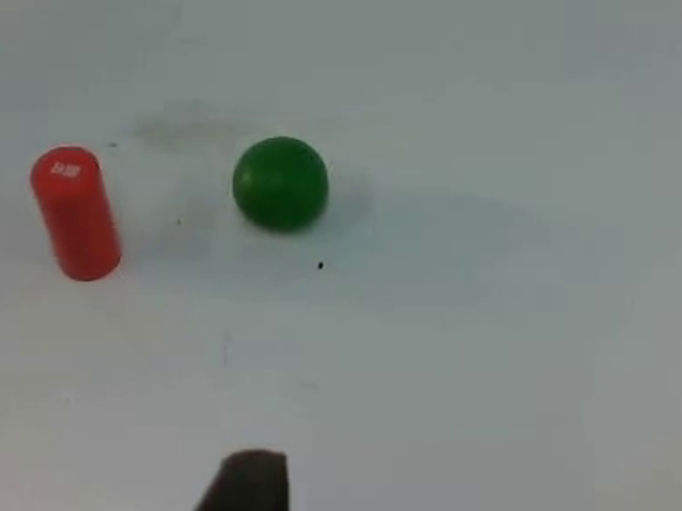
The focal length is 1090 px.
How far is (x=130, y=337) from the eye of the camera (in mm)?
473

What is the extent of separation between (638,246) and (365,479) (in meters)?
0.173

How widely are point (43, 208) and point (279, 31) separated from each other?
19.9 centimetres

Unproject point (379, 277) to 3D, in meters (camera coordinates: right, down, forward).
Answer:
(0.017, 0.010, 0.492)

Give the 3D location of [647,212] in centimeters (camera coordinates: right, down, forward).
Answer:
(14.3, -2.0, 51.5)

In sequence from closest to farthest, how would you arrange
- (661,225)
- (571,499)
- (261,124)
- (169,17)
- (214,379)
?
(571,499), (214,379), (661,225), (261,124), (169,17)

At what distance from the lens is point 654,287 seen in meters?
0.486

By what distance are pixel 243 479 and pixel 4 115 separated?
495 mm

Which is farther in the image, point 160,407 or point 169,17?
point 169,17

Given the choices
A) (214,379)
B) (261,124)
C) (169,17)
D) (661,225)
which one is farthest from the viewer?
(169,17)

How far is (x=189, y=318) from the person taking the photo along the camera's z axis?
47.9 centimetres

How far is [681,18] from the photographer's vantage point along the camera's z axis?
0.607 metres

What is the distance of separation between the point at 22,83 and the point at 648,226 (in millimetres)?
330

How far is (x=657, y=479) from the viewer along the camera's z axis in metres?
0.425

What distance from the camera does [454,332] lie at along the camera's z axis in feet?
1.548

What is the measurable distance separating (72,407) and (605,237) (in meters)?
0.249

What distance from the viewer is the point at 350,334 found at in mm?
472

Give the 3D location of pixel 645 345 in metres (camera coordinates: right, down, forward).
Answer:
(0.129, 0.038, 0.466)

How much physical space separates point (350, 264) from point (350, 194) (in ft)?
0.143

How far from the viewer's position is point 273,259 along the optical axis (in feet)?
1.641

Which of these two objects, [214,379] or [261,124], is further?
[261,124]

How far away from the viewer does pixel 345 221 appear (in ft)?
1.688
